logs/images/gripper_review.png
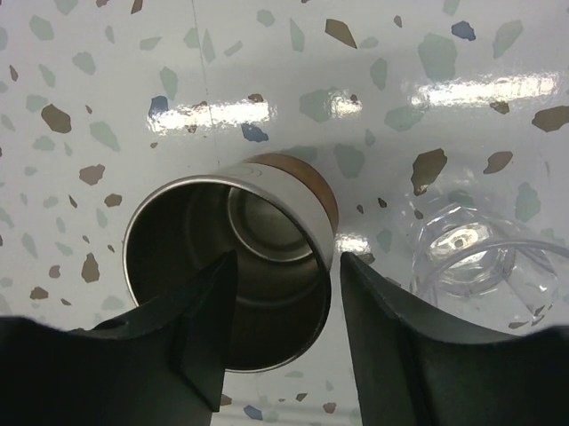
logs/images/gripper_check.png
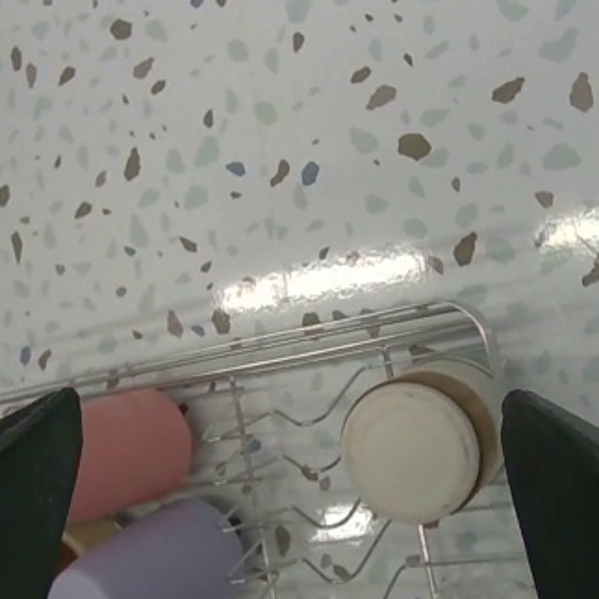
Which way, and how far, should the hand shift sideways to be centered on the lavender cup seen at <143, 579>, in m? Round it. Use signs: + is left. 0.08
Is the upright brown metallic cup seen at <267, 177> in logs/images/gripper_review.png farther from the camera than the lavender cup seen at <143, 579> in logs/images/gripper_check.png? No
